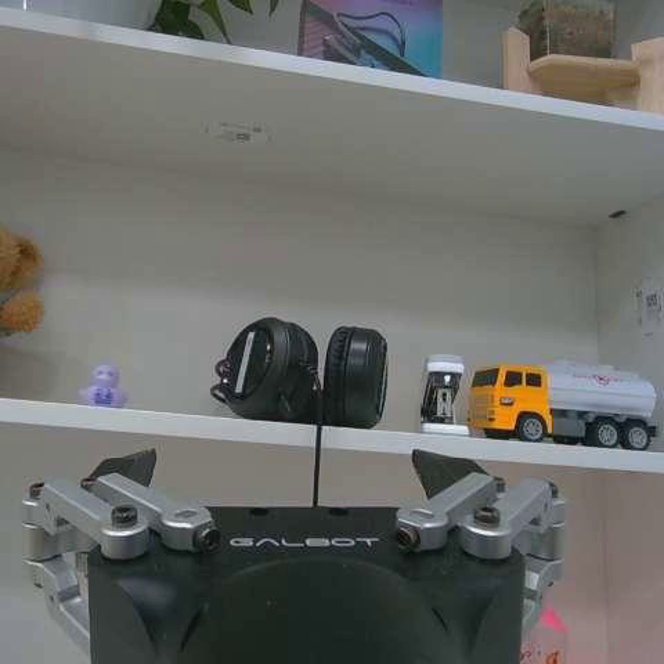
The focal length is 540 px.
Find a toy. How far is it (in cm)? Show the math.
Pixel: (572, 401)
Edges: (471, 394), (653, 410)
Span in the image = √((653 − 471)² + (410 − 394)²) = 183 px
Actual span ≈ 20.2 cm
Depth = focal length × actual span ÷ span in the image = 540 × 20.2 ÷ 183 = 59.6 cm
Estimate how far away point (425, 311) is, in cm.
73.9
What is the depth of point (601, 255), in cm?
77.3
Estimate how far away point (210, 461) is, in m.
0.665
